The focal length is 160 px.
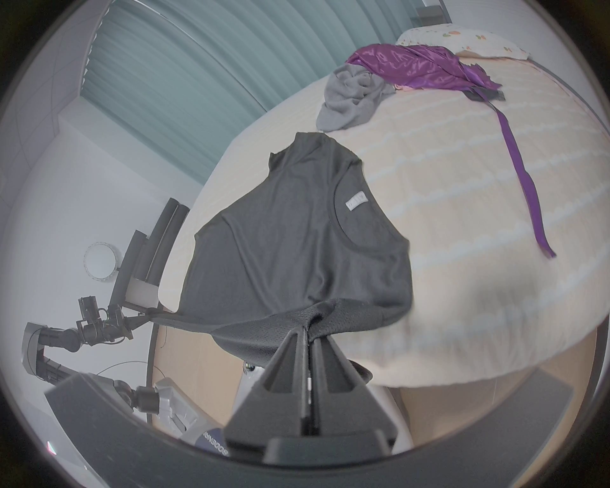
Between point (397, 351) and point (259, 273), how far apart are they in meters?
0.237

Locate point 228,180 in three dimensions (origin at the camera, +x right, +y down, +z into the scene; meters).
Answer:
(-0.352, -0.295, 0.689)

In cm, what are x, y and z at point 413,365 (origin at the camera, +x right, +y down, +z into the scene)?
(10.8, 11.9, 12.1)

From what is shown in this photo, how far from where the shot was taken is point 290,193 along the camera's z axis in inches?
13.38

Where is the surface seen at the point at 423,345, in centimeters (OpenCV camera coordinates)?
(11.5, 9.8, 12.2)

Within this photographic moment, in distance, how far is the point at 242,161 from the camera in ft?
2.261

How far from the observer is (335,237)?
0.224 metres

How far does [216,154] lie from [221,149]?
128 mm

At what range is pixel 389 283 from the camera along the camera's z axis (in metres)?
0.165

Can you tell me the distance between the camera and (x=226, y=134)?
5.268 feet

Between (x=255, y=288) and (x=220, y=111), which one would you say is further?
(x=220, y=111)

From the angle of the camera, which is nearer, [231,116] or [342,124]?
[342,124]

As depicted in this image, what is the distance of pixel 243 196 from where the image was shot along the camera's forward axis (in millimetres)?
472

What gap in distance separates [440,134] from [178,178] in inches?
121.50

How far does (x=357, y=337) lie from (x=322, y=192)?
23.1cm

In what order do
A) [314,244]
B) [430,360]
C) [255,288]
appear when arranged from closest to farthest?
[430,360], [314,244], [255,288]

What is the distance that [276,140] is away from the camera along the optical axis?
1.857 ft

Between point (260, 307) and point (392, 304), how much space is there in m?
0.193

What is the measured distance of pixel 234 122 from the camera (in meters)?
1.467

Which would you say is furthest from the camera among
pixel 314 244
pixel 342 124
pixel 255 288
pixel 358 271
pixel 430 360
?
pixel 342 124

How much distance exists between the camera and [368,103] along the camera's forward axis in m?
0.296

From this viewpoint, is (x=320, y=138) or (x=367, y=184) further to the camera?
(x=320, y=138)

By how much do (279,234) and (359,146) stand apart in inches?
9.23
